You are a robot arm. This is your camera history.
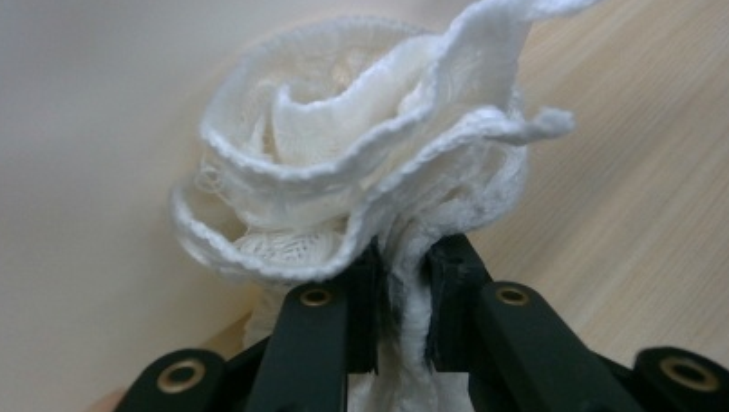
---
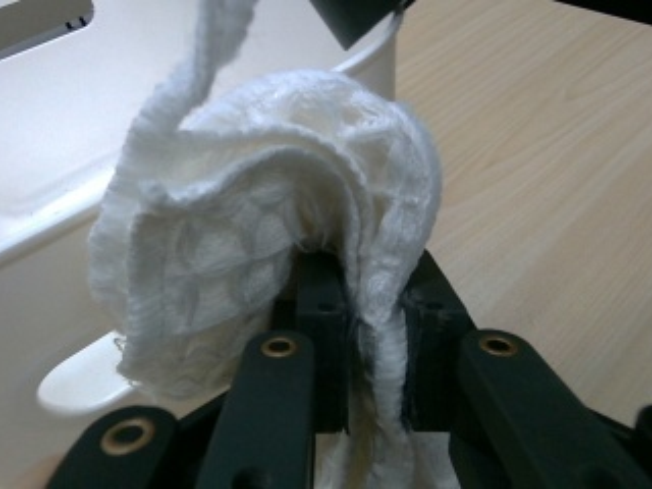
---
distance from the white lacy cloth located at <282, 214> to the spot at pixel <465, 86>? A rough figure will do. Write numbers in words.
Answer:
thirty centimetres
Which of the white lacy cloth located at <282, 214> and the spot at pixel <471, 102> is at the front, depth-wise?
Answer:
the white lacy cloth located at <282, 214>
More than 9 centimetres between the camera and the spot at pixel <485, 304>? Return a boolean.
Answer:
true
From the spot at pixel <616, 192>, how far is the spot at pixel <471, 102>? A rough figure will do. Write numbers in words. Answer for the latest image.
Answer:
twelve centimetres
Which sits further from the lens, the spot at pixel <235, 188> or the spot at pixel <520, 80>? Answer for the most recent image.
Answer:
the spot at pixel <520, 80>
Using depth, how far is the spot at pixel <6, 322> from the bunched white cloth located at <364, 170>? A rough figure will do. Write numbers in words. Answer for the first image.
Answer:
eighteen centimetres
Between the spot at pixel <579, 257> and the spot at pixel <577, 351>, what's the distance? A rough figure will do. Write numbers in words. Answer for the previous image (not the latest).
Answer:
thirteen centimetres
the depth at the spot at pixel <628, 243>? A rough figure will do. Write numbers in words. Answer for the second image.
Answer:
twenty-three centimetres
